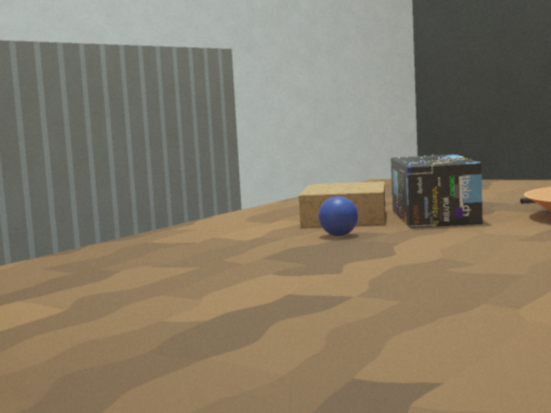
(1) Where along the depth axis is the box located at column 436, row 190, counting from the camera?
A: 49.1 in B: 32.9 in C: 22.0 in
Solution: B
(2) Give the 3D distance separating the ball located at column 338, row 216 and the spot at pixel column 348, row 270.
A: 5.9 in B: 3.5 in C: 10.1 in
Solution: A
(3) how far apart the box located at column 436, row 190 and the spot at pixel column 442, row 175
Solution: 0.7 in.
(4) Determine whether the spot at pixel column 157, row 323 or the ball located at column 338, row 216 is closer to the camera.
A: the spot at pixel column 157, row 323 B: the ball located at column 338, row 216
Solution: A
